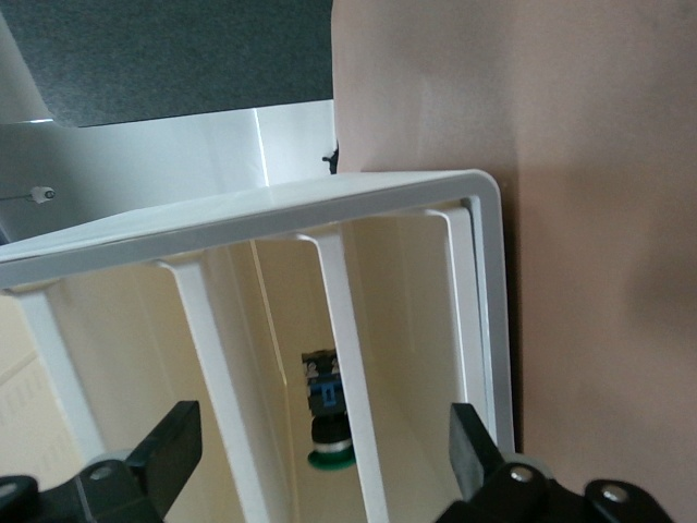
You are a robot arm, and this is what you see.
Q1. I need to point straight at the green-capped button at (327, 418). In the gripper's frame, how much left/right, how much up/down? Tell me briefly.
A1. It's 0.7cm to the left and 5.6cm down.

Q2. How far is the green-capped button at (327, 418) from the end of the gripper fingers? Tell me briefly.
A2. The green-capped button at (327, 418) lies roughly 13.8cm from the fingertips.

